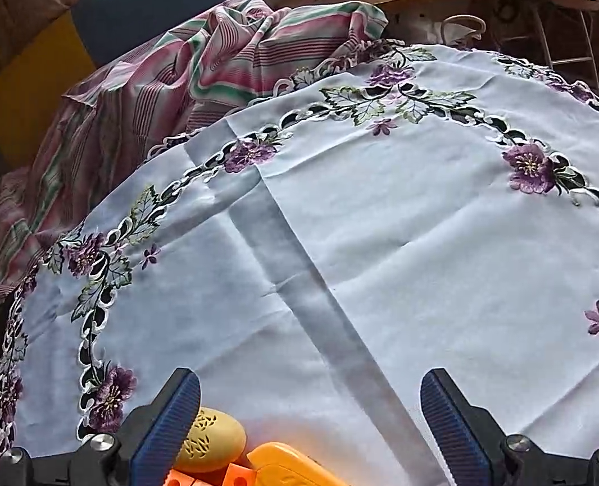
**Compute the norm of the vector from the spot at pixel x=407, y=149 to the spot at pixel x=186, y=298. (Unit: centimetres) Just the number.**
23.4

**What's the depth to the spot at pixel x=407, y=149, in centimetres? Just the number.**
29.9

**In this picture, how far from the camera is the spot at pixel x=213, y=146, in centimetres? Just the number.**
41.0

**depth check: the spot at pixel x=186, y=298 vs the spot at pixel x=558, y=229, which is farther**
spot at pixel x=186, y=298

**I'd like the distance from the camera to the spot at pixel x=131, y=148. (Unit: centimetres) Just the number.**
50.4

**From this vantage point, how far off is the spot at pixel x=305, y=347, in centimetres? Just the number.**
21.0

**Could you work out the distance between the spot at pixel x=131, y=148 and the spot at pixel x=558, y=229, in centimetres? Just the number.**
57.1

